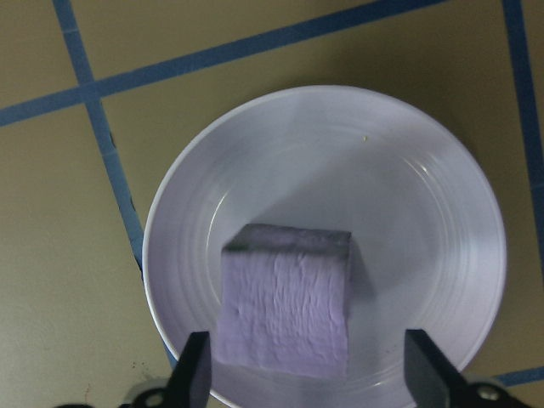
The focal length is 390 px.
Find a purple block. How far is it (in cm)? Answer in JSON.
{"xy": [284, 297], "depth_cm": 19.0}
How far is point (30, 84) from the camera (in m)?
0.228
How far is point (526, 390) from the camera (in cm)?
25.2
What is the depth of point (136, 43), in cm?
22.2
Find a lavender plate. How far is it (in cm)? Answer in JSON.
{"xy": [443, 221], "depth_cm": 22.7}
